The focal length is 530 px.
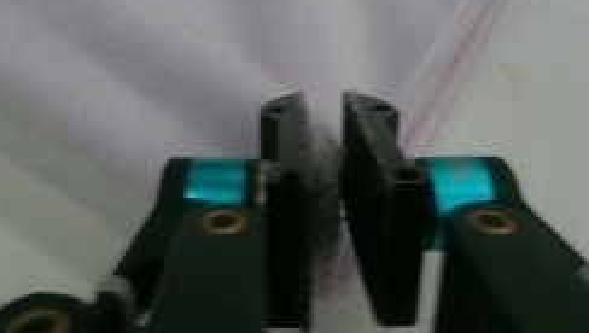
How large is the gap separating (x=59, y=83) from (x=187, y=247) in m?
0.071

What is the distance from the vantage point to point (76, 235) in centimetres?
12.7

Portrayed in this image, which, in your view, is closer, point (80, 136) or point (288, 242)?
point (288, 242)

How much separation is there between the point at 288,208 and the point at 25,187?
0.288 ft

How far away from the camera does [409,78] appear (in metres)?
0.137

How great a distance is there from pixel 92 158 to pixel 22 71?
0.027 metres

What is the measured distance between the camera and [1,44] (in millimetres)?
120

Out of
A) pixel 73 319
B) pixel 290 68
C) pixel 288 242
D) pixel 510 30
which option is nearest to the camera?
pixel 73 319

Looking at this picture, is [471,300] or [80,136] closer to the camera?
[471,300]

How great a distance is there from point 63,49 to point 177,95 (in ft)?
0.103

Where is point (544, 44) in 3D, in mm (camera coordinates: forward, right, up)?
(161, 76, 37)

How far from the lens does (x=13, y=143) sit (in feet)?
0.456

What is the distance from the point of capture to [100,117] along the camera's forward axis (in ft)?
0.366

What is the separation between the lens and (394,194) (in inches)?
2.98

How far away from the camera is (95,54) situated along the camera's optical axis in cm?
11.9

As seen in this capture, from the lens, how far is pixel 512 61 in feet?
0.515

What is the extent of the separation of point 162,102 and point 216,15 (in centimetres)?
4.2

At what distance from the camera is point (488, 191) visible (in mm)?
80

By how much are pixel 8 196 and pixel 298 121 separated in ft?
0.278

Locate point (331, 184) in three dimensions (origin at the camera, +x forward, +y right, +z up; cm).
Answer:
(10.3, 0.7, -0.3)

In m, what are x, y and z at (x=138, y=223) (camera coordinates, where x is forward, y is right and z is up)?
(0.119, -0.035, -0.013)

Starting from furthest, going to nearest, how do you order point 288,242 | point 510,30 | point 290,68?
1. point 510,30
2. point 290,68
3. point 288,242

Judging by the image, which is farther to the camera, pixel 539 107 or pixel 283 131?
pixel 539 107
